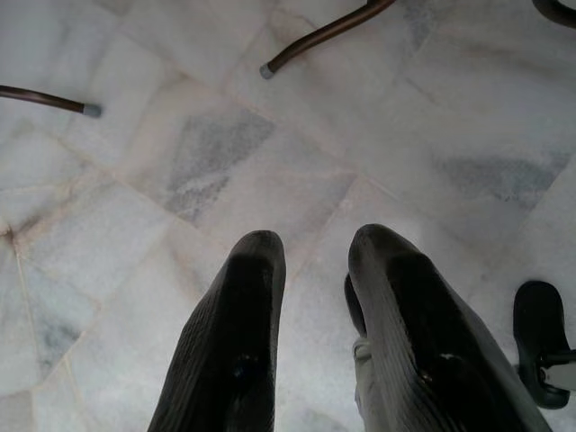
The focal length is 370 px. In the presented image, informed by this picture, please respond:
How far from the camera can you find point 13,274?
2.486 ft

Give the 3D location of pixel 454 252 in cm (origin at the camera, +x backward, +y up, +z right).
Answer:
(-63.6, -6.2, 28.6)

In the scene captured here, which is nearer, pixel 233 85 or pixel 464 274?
pixel 464 274

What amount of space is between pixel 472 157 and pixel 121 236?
0.688 m

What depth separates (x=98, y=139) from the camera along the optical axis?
762 millimetres

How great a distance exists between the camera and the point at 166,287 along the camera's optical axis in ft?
2.317

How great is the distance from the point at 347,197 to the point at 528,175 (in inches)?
12.44

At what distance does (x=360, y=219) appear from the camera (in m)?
0.664

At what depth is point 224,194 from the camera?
2.317ft

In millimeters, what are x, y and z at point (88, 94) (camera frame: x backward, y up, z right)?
(-789, 269, -445)

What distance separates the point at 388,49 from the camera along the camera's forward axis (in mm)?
692

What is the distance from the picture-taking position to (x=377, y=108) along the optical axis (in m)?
0.683

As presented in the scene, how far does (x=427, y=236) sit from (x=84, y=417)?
745mm

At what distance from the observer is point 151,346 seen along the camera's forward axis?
2.298 feet

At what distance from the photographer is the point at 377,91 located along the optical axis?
2.251ft

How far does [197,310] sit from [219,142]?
2.189ft

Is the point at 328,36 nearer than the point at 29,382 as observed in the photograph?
Yes

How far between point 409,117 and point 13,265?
857mm

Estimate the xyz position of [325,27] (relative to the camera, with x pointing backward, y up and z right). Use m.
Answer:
(-0.583, 0.306, 0.054)

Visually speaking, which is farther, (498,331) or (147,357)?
(147,357)

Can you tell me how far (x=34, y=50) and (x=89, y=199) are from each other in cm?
40.0
